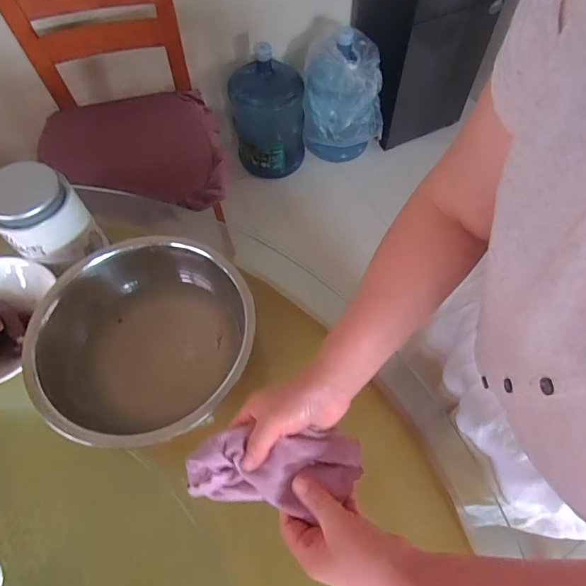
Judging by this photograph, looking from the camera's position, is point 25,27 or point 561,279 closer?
point 561,279

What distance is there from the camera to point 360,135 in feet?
5.144

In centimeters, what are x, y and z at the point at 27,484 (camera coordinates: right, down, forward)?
(-31.1, 22.4, 54.2)

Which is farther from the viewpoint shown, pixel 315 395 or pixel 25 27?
pixel 25 27

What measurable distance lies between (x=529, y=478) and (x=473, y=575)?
0.158 metres

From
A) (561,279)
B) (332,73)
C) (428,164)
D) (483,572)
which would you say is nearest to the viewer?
(561,279)

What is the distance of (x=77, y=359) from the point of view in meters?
0.479

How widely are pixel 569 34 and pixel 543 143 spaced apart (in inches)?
2.25

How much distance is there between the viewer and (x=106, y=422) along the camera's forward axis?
482 millimetres

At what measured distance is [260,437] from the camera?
391 millimetres

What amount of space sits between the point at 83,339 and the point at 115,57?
1.085 m

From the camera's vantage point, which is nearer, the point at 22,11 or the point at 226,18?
the point at 22,11

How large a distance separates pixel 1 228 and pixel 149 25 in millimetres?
914

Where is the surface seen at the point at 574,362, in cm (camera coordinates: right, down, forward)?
(17.1, 4.2, 25.4)

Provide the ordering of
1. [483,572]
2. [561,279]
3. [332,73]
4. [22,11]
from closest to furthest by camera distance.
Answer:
[561,279] → [483,572] → [22,11] → [332,73]

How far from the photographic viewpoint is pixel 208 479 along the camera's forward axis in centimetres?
41.5

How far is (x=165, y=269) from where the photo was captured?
23.20 inches

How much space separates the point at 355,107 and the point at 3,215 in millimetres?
1118

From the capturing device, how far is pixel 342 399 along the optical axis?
0.404 metres

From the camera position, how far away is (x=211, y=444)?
413 mm

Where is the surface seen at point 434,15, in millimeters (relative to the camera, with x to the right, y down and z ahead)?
(442, -863, 1291)

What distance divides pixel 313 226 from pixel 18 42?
111.7 cm

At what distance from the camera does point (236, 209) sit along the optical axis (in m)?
1.720
